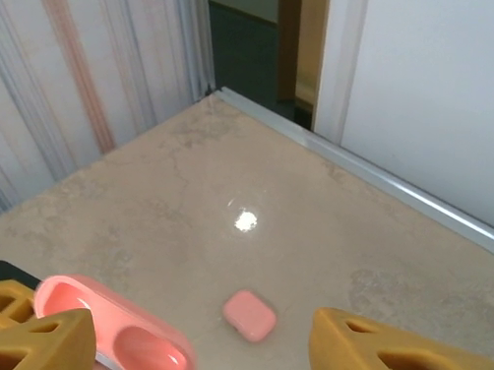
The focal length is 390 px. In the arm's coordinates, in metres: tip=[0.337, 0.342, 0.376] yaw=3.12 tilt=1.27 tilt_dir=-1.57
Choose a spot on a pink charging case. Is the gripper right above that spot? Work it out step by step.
Pink charging case: at (154, 353)
Going straight down, the gripper lands: below the picture
Offset right in the picture ≈ -0.019 m
Offset up in the picture ≈ 0.008 m
Picture right, in the arm's axes = (cos(yaw), sin(yaw)) = (cos(3.12), sin(3.12)) = (-1.000, 0.022)
Picture up, in the arm's axes = (-sin(yaw), cos(yaw)) = (-0.022, -1.000)
Move = offset right × picture right + offset up × picture up = -0.019 × (-1.000, 0.022) + 0.008 × (-0.022, -1.000) = (0.019, -0.008) m
New position = tip + move = (0.337, 0.342) + (0.019, -0.008) = (0.356, 0.334) m
Distance to move = √(0.019² + (-0.008)²) = 0.021 m
Lined up (within 0.02 m)? 0.021 ≥ 0.02, so no
